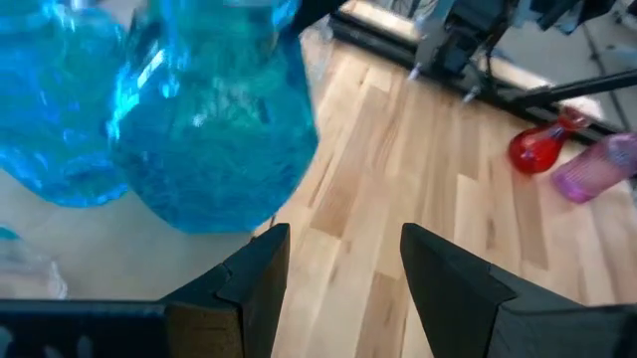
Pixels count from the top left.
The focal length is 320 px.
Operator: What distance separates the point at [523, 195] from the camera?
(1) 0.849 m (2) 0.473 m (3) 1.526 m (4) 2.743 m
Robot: (2) 0.473 m
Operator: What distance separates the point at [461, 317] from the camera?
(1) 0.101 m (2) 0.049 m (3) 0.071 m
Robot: (3) 0.071 m
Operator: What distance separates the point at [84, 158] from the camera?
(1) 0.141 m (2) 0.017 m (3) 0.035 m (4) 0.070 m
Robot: (1) 0.141 m
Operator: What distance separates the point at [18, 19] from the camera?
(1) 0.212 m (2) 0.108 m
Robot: (2) 0.108 m
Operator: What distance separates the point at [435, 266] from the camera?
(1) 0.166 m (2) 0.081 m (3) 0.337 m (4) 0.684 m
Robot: (2) 0.081 m
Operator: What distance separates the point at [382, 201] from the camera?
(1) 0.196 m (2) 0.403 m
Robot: (2) 0.403 m
